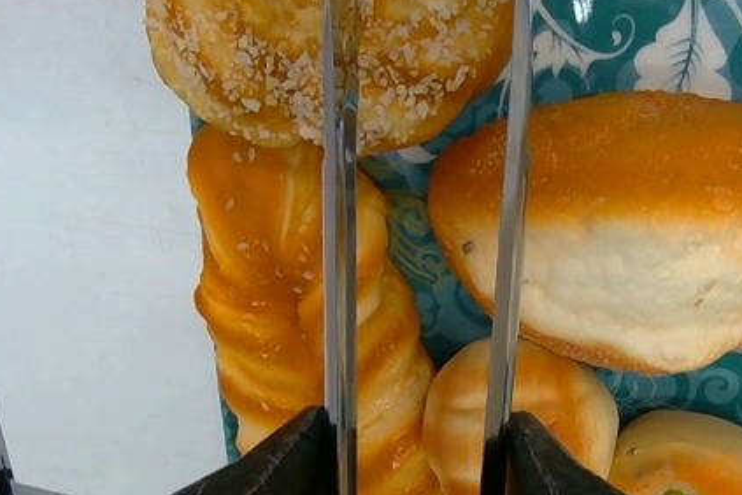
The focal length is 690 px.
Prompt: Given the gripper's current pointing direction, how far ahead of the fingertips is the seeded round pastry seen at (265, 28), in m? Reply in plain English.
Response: Projected onto the approach axis, the distance from the fingertips to the seeded round pastry seen at (265, 28) comes to 0.110m.

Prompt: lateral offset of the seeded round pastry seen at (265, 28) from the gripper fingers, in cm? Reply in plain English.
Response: Laterally, the seeded round pastry seen at (265, 28) lies away from the gripper tips by 4.5cm left.

